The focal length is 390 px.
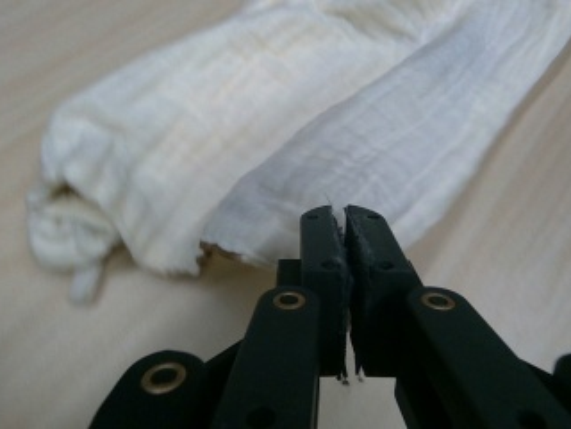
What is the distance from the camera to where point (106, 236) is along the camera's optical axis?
16.1cm

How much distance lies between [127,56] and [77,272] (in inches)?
4.50

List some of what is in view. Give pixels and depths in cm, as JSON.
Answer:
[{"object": "cloth", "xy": [302, 115], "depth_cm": 19.1}]

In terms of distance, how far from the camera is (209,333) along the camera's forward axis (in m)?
0.148

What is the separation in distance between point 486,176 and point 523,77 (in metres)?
0.069

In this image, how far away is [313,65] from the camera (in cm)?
20.5

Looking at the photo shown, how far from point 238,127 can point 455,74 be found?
0.384ft

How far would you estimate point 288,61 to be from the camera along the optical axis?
0.674ft

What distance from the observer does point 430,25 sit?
21.4 centimetres

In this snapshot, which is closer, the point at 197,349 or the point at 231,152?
the point at 197,349

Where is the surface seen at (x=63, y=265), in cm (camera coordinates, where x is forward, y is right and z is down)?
(15.6, -8.7, 2.0)

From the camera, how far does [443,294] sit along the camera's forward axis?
0.073 m

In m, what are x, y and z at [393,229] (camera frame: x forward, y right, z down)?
(0.163, 0.046, 0.006)

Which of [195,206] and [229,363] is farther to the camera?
[195,206]

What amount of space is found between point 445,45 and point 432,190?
0.293ft

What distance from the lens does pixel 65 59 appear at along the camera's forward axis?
0.200 meters

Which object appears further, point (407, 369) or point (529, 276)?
point (529, 276)

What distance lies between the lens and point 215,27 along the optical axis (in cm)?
21.0
